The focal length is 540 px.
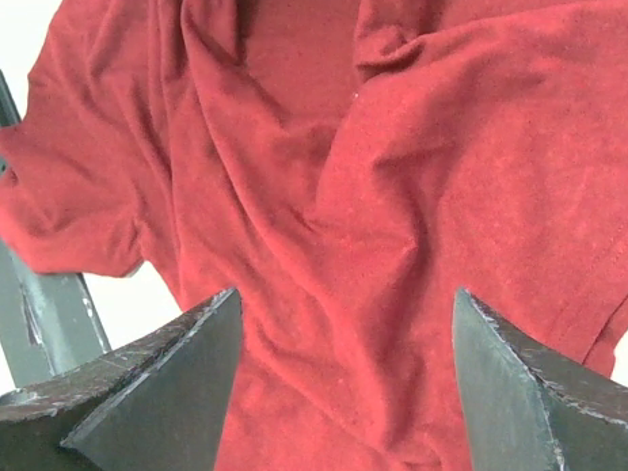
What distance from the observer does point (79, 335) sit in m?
0.449

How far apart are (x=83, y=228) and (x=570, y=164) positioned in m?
0.364

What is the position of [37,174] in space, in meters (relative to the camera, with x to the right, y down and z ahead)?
(-0.235, -0.052, 0.475)

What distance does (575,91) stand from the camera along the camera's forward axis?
0.821 ft

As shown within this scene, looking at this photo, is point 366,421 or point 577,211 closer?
point 577,211

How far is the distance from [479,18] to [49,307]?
0.408m

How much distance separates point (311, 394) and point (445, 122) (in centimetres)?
17.6

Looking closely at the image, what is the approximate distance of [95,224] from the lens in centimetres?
43.5

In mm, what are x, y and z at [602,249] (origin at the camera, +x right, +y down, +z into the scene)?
(137, 6, 240)

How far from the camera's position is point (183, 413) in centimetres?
10.6

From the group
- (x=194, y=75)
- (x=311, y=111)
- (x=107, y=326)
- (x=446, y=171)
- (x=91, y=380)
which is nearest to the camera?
(x=91, y=380)

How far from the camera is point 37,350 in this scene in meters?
0.476

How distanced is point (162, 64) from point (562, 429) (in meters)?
0.395

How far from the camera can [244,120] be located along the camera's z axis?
0.345 m

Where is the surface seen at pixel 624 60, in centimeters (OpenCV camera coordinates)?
(14.7, -8.3, 23.9)

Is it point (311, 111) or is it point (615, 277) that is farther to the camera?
point (311, 111)

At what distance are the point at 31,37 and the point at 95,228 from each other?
0.710ft

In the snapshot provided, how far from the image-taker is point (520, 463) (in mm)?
81

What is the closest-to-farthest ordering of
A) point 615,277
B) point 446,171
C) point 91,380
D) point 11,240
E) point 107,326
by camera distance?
point 91,380 < point 615,277 < point 446,171 < point 107,326 < point 11,240

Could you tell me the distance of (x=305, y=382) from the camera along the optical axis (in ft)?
1.068

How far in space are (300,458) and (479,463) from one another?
0.776 feet

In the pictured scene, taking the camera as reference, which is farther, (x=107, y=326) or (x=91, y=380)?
(x=107, y=326)

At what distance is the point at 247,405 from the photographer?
35.0 centimetres
